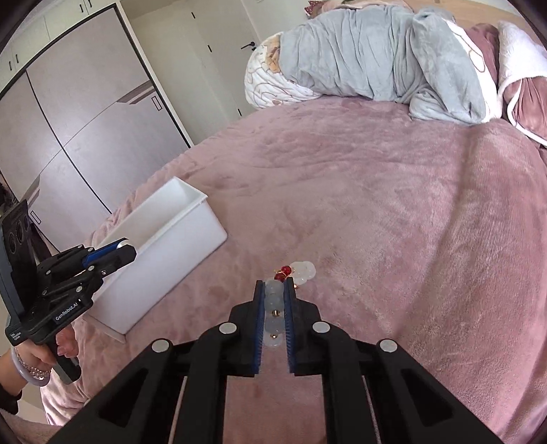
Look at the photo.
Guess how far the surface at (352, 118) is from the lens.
Maybe 601 millimeters.
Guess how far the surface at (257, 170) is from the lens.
Maybe 530 millimeters.
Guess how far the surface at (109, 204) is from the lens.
Maybe 1456 millimeters.
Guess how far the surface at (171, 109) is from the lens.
Maybe 1548 millimeters.
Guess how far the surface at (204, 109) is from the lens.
Maybe 2247 millimeters.
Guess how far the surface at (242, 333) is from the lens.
Maybe 75 millimeters.
